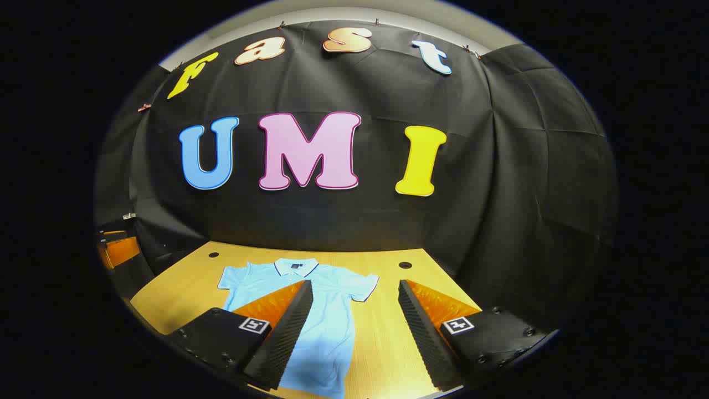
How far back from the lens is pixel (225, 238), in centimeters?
Maybe 66.8 centimeters.
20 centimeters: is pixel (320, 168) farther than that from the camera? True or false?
true
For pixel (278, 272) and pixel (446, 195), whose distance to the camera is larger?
The more distant is pixel (446, 195).
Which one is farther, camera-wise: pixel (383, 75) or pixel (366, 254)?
It's pixel (366, 254).
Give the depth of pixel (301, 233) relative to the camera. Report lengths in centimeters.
About 68.2 centimeters.
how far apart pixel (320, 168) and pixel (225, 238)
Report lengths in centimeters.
Around 60.7 centimeters.
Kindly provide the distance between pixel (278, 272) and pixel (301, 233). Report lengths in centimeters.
Just about 20.5 centimeters.
